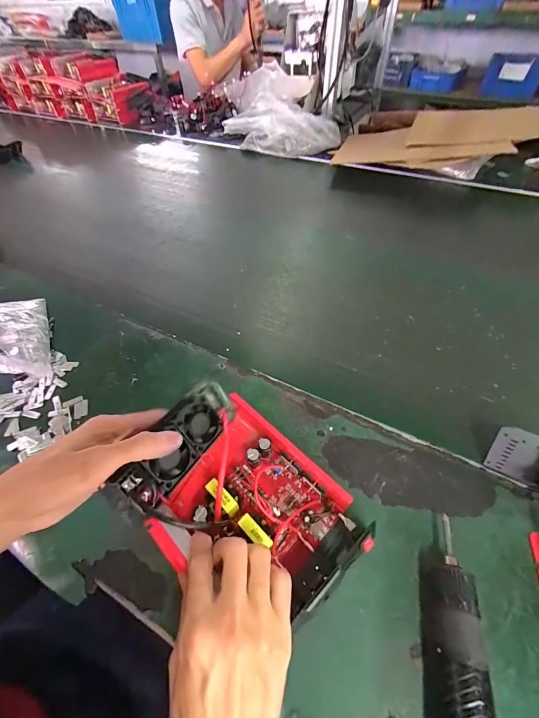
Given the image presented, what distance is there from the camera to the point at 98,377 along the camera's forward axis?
0.447m

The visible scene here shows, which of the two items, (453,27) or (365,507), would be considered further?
(453,27)

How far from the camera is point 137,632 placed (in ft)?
1.348

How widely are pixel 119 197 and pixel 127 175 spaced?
4.90 inches

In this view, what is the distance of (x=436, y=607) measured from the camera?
0.841 feet

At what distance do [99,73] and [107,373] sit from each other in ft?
4.955

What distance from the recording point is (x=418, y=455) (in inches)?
13.94

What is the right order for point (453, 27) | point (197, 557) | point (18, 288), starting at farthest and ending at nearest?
point (453, 27) > point (18, 288) > point (197, 557)

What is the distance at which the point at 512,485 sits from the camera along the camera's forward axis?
13.07 inches

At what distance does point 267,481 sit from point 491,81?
2.608m

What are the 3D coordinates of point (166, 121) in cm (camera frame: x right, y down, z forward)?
(-42.7, -98.8, 127.7)

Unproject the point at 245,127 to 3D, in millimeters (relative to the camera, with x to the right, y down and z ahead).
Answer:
(-84, -805, 1065)

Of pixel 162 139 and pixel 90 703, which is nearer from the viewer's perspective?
pixel 90 703

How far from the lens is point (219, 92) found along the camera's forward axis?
1.209m

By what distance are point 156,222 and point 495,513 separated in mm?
868

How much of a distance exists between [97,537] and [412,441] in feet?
1.189

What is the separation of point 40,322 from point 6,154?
0.911 metres

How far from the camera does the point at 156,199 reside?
0.848 metres

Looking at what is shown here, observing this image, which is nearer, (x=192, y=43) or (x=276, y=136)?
(x=276, y=136)

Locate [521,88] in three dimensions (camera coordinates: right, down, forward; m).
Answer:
(1.300, -1.395, 1.584)

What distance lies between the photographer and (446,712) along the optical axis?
218 mm

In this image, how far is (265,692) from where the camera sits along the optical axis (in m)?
0.188

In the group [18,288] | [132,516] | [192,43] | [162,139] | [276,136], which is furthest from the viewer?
[192,43]
